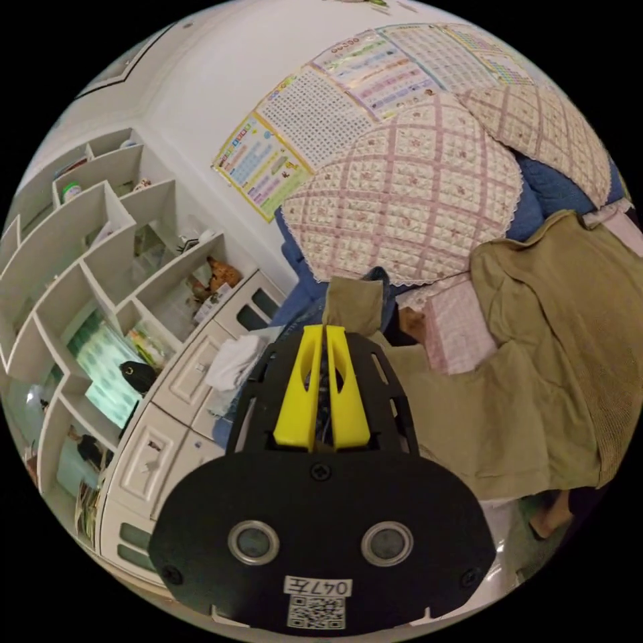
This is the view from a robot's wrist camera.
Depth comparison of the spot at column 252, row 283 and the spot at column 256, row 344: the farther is the spot at column 252, row 283.
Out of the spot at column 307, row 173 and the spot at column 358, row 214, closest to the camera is the spot at column 358, row 214.
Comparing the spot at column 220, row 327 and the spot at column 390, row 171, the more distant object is the spot at column 220, row 327.
